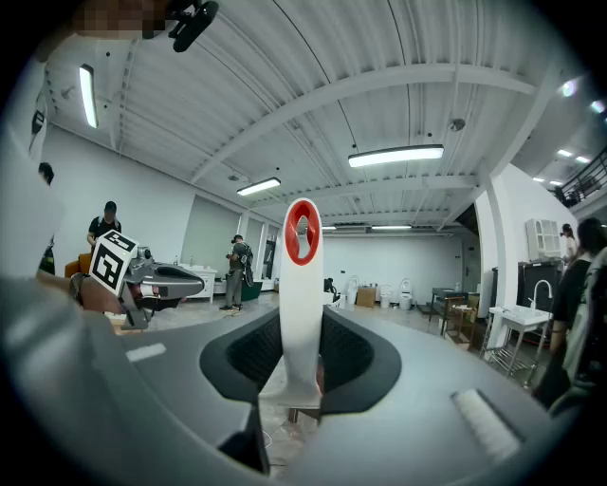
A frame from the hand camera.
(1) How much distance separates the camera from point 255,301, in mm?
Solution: 3928
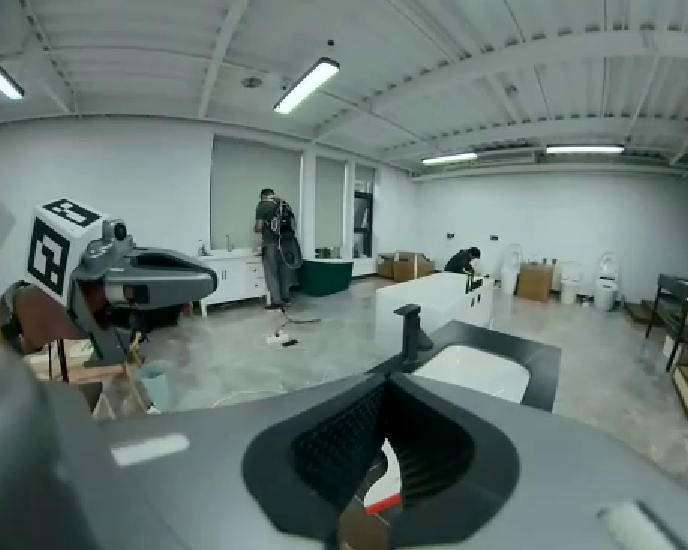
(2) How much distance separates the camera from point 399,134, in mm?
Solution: 3731
